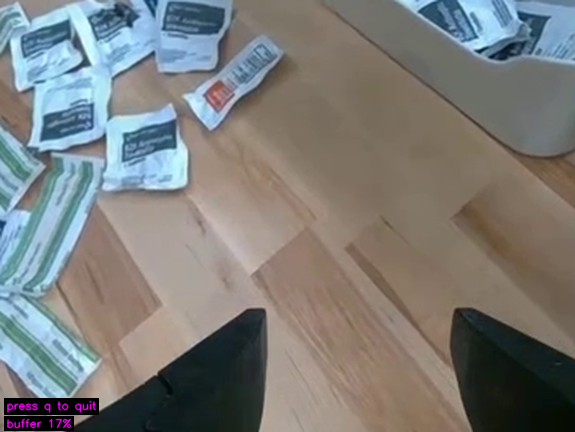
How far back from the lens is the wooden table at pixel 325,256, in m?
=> 0.247 metres
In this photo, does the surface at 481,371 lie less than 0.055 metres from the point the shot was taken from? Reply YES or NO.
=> NO
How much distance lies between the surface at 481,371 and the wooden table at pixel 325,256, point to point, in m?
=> 0.161 metres
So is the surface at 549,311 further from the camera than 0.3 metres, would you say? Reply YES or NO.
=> NO
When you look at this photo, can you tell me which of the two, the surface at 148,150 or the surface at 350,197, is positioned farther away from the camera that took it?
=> the surface at 148,150
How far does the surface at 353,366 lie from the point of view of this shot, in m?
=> 0.224 metres
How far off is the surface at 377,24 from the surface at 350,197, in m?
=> 0.088 metres
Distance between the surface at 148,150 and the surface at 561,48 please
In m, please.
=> 0.221 metres
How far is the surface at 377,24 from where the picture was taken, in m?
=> 0.258 metres
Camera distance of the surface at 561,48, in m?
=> 0.236 metres
